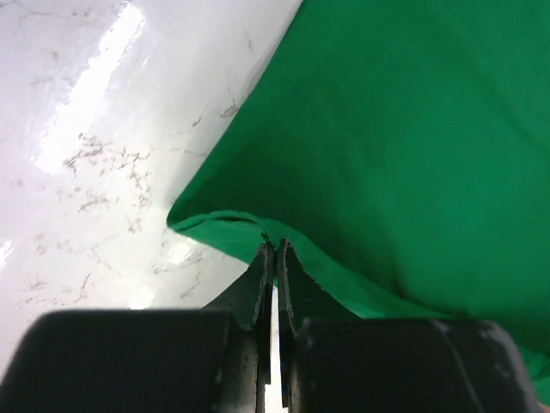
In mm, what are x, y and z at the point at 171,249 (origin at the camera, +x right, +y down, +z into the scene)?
(-77, 30, 240)

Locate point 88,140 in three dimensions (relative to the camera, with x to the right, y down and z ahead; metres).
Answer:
(-0.111, -0.039, 0.192)

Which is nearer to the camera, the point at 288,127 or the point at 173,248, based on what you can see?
the point at 288,127

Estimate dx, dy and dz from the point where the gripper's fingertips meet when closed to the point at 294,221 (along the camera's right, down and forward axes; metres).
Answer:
(0.013, -0.008, 0.106)

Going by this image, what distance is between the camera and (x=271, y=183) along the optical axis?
0.776 feet

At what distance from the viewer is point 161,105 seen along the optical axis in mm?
193

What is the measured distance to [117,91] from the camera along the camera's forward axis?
0.605ft

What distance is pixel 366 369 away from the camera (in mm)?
30

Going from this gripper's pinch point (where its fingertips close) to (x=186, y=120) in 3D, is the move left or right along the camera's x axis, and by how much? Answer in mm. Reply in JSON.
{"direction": "left", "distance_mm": 54}

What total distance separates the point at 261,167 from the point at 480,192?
0.195 meters

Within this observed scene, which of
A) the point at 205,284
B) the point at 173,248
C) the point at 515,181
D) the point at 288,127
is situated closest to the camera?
the point at 288,127

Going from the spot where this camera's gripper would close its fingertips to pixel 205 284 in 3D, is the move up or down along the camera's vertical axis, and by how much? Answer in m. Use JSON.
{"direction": "down", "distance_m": 0.041}

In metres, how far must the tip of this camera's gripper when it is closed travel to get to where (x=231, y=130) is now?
0.095

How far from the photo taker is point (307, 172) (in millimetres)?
239

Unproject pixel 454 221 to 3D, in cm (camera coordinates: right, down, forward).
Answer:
(15.5, 1.2, 29.7)

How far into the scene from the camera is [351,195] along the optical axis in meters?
0.256

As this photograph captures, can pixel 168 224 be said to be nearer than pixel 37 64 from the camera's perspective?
No

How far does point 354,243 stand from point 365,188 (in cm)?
4.9

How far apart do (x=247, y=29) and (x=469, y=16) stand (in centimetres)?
14.5

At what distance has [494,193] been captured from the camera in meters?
0.292

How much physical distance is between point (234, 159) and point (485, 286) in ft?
1.004

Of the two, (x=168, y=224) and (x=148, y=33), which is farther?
(x=168, y=224)

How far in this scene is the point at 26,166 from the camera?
19.0cm

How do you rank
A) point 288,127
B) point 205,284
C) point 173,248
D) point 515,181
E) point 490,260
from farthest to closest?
point 490,260, point 515,181, point 205,284, point 173,248, point 288,127

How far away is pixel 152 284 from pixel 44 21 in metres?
0.173

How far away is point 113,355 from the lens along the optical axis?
31 millimetres

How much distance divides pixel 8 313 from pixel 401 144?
0.303 metres
